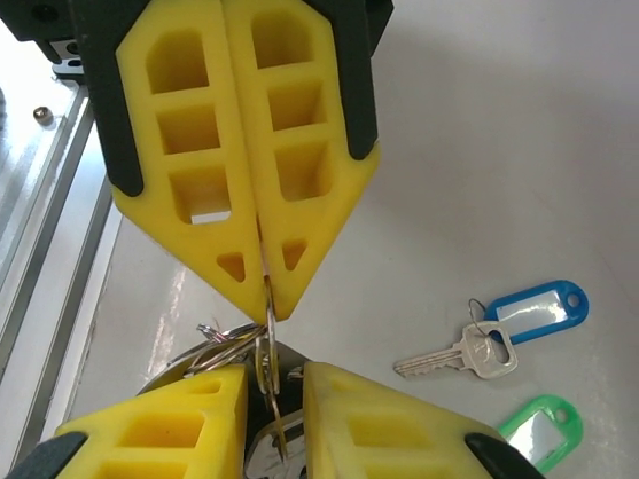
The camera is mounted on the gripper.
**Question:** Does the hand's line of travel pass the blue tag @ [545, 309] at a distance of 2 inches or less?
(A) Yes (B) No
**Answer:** B

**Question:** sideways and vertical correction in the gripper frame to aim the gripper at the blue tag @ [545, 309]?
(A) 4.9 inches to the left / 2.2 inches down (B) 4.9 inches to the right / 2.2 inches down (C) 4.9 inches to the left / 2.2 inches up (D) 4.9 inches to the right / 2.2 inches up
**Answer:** B

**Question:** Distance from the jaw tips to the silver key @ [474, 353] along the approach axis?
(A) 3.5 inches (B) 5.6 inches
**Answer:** A

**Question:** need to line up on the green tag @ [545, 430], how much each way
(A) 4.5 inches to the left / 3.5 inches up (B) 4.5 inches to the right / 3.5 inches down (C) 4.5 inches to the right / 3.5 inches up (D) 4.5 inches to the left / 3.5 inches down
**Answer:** B

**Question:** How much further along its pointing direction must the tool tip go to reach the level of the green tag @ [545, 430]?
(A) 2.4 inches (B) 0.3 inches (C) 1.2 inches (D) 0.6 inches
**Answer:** A

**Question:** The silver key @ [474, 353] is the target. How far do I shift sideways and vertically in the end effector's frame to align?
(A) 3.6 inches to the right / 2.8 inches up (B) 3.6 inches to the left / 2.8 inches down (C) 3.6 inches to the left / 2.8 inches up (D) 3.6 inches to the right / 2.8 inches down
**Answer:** D

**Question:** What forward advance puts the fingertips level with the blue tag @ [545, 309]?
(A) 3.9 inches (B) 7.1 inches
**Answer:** A

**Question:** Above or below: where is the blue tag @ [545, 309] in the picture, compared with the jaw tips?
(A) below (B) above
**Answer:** B

